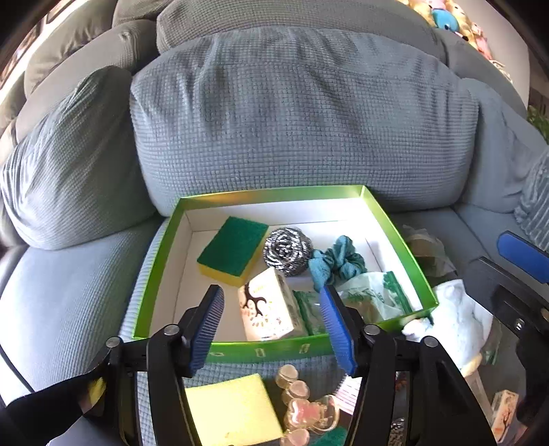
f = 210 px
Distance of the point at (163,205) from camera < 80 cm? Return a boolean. true
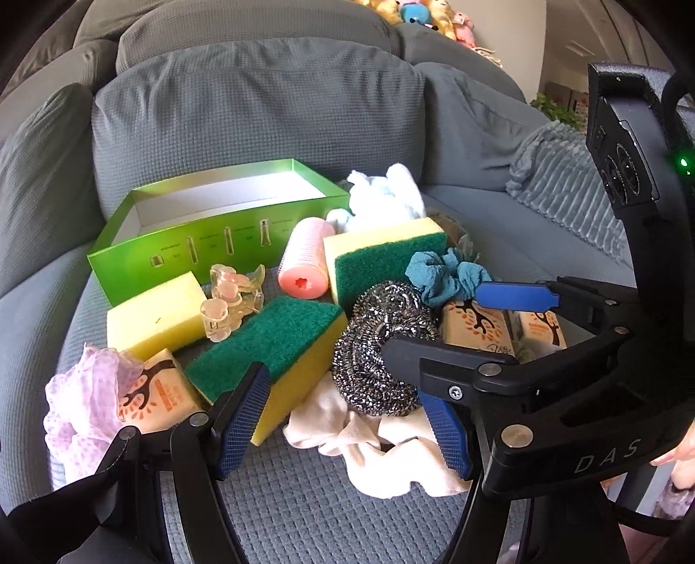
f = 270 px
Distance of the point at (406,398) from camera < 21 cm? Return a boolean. true
